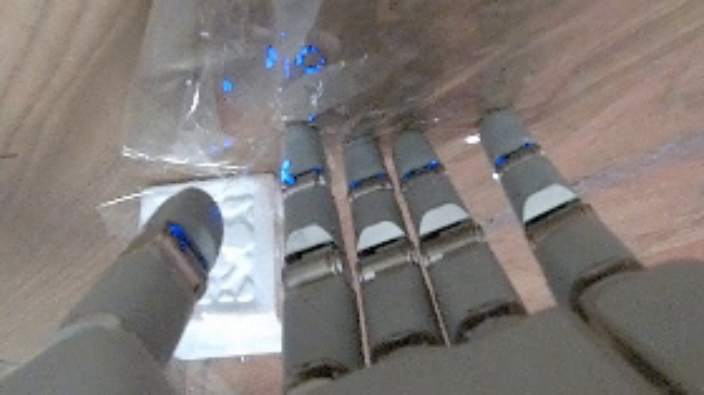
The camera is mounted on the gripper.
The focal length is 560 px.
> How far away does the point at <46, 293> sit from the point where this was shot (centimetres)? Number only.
24
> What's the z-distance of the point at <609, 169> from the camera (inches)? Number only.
7
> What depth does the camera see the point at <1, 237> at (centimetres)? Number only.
19
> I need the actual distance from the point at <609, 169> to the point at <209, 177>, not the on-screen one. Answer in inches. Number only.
5
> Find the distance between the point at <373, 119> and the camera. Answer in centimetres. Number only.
14
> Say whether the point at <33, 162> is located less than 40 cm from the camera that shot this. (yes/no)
Yes.
